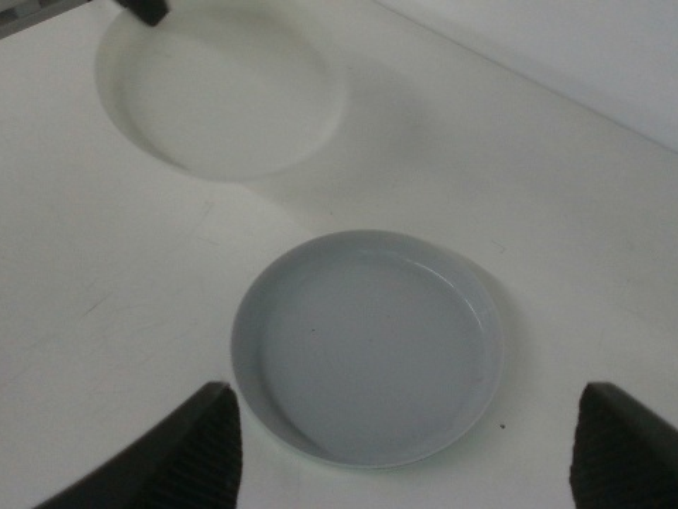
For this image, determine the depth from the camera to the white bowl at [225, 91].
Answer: I'd say 548 mm.
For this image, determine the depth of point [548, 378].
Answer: I'd say 428 mm.
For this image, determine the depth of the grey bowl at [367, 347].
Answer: I'd say 441 mm.
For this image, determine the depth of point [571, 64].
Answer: I'd say 623 mm.
